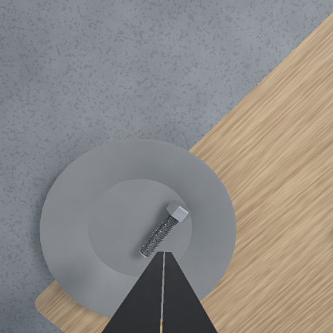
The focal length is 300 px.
what is distance of the plate @ column 125, row 215 to the camera
[A] 0.44 meters [B] 0.12 meters [C] 0.23 meters
=> [C]
what is distance of the bolt @ column 165, row 226 to the camera
[A] 0.22 meters [B] 0.34 meters
=> [A]
what is distance of the spot at pixel column 70, row 232 to the camera
[A] 0.22 meters [B] 0.15 meters [C] 0.10 meters
=> [A]
what is distance of the spot at pixel column 117, row 70 to the camera
[A] 0.39 meters [B] 0.06 meters [C] 0.21 meters [D] 0.12 meters
=> [C]
what is distance of the spot at pixel column 247, row 152 to the camera
[A] 2.43 meters [B] 1.11 meters [C] 0.23 meters [D] 0.50 meters
=> [C]
what is distance of the spot at pixel column 268, row 264 to the camera
[A] 0.12 meters [B] 0.25 meters [C] 0.99 meters [D] 0.50 meters
=> [B]
What depth would a depth sensor at the camera report for the spot at pixel column 190, row 142?
[A] 0.12 meters [B] 0.23 meters [C] 0.06 meters [D] 0.03 meters
=> [B]
0.3 meters — is the spot at pixel column 38, row 274 closer than that to the camera?
[A] Yes [B] No
=> [A]
